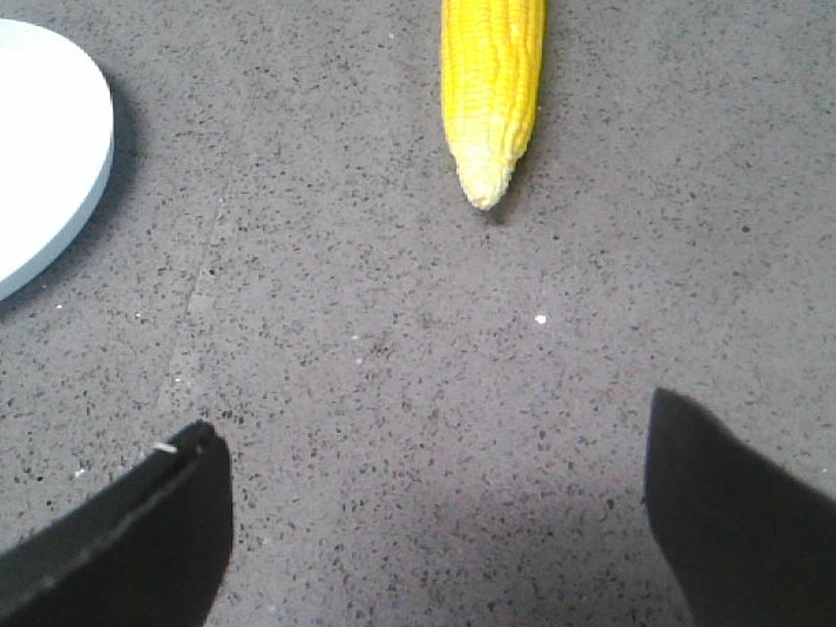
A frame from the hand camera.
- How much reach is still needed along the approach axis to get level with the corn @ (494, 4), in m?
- 0.238 m
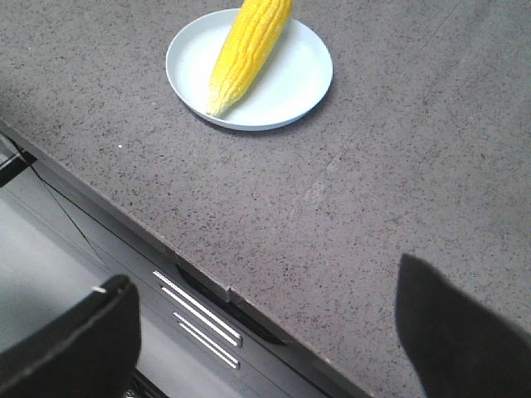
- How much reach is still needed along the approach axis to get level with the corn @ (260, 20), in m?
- 0.372 m
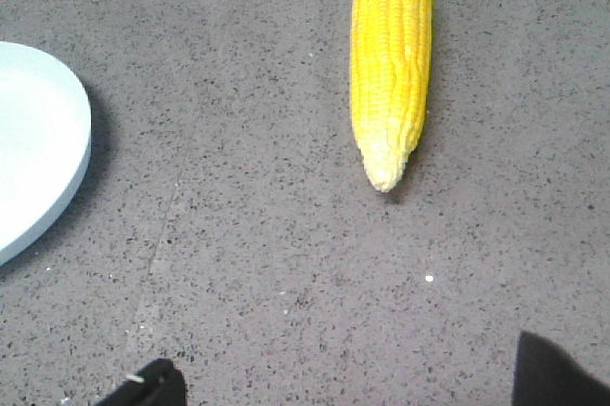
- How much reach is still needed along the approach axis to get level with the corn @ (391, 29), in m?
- 0.238 m
